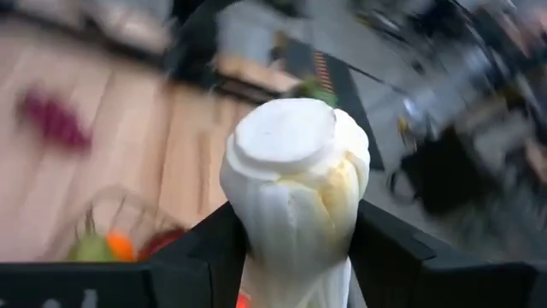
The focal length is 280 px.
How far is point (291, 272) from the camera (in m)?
0.088
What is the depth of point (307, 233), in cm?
7.8
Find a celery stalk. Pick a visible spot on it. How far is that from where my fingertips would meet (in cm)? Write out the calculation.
Where the fingertips would meet: at (299, 202), depth ≈ 10.9 cm
Celery stalk: at (294, 188), depth ≈ 7.2 cm
Ahead = object depth − fingertip depth = 7.2 − 10.9 = -3.7 cm
Right of the fingertips ≈ -0.5 cm
Down from the fingertips ≈ -1.0 cm
Distance = √(ahead² + right² + down²) = √((-3.7)² + (-0.5)² + (-1.0)²) = 3.9 cm
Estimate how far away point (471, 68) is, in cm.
302.3
